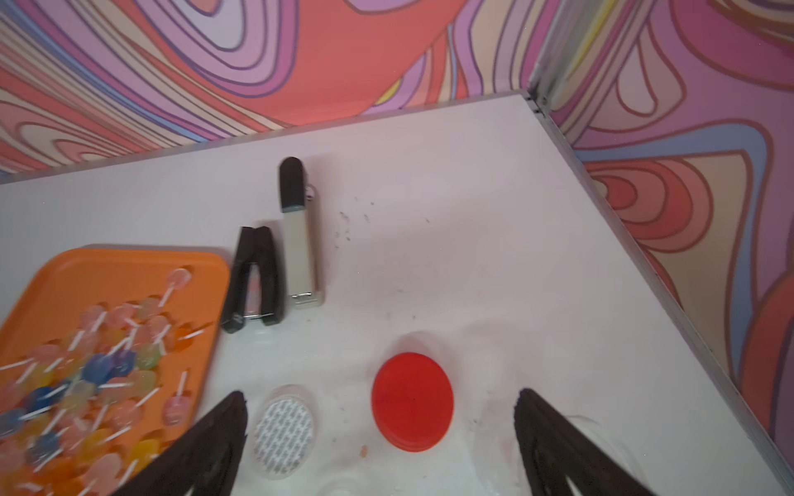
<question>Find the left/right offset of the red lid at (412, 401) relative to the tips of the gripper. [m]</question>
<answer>0.022 meters to the right, more or less.</answer>
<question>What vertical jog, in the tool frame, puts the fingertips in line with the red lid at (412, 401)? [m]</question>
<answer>It's 0.114 meters down in the gripper's frame.</answer>
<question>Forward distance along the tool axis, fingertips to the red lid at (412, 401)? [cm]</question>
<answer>8.5 centimeters forward.</answer>
